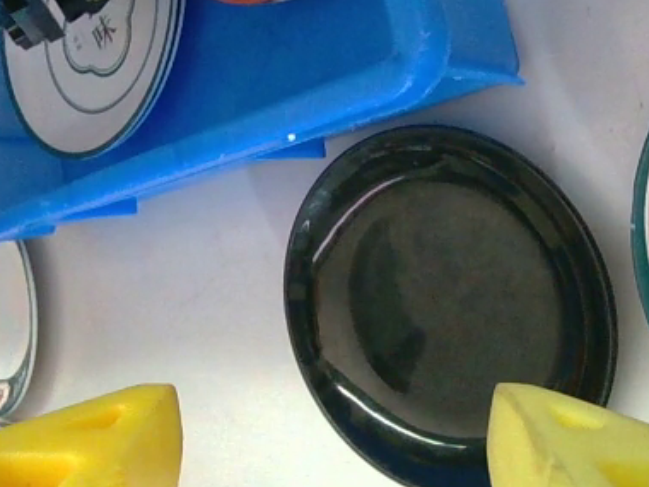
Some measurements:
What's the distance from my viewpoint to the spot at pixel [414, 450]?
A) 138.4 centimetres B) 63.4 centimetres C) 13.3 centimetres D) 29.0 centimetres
D
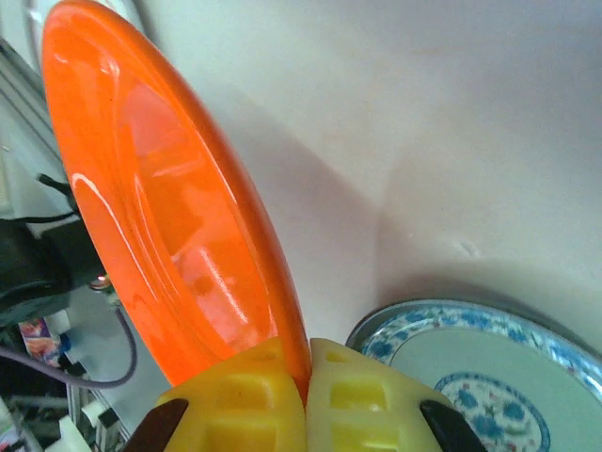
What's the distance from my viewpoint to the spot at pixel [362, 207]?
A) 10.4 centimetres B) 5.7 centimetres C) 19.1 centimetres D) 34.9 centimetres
C
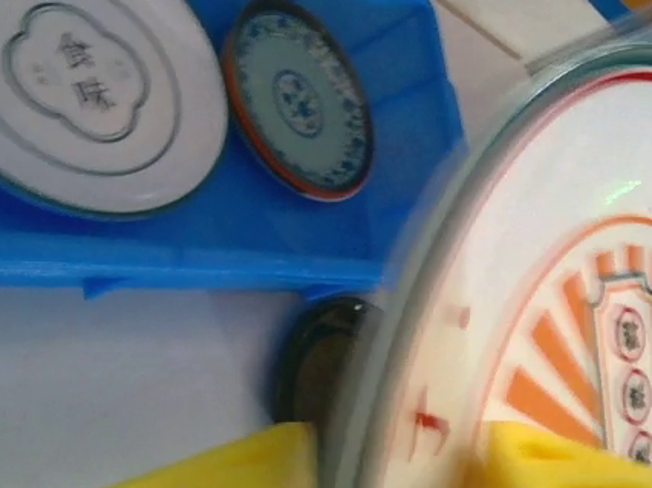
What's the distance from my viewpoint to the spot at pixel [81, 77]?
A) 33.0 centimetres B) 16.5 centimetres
A
